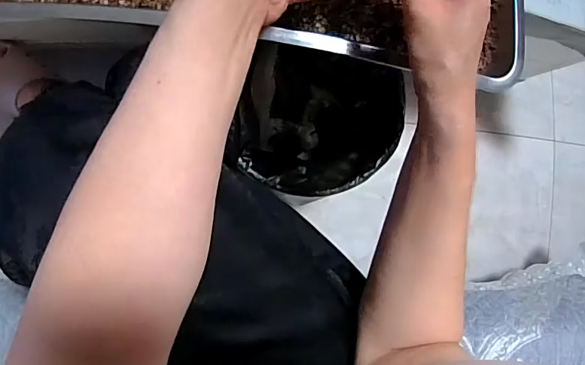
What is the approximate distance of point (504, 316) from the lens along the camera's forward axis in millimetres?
581

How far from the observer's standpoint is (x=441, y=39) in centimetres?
29.1

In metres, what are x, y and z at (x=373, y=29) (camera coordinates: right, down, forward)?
(0.076, -0.137, 0.401)

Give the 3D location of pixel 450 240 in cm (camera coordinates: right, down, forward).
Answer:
(12.3, 4.4, 34.3)

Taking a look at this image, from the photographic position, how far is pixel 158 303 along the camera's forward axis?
0.228 metres

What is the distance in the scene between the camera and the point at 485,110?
3.167 ft

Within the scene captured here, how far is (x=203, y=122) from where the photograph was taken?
0.800 feet

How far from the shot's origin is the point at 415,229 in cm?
34.6

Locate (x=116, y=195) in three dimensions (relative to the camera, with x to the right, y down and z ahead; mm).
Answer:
(-88, 7, 221)

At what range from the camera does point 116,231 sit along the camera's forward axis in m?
0.218

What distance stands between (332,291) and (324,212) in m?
0.514

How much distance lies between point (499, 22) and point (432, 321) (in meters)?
0.307

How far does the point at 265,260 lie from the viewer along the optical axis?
33.3 cm

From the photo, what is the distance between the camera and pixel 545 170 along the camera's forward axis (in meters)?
1.001
